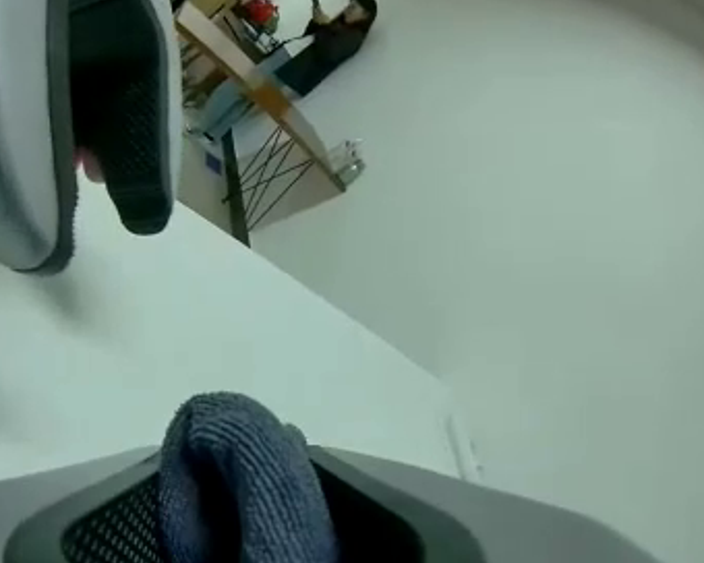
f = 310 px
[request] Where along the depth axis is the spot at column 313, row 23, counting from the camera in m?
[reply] 1.834 metres
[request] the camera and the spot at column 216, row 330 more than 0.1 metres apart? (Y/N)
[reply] Y
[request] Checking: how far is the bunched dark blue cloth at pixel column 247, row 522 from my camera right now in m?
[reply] 0.060 metres
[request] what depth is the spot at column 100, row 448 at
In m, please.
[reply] 0.109 metres
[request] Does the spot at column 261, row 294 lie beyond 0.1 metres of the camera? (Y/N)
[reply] Y
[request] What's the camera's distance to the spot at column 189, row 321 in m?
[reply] 0.208 metres
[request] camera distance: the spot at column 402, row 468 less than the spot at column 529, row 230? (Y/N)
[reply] Y
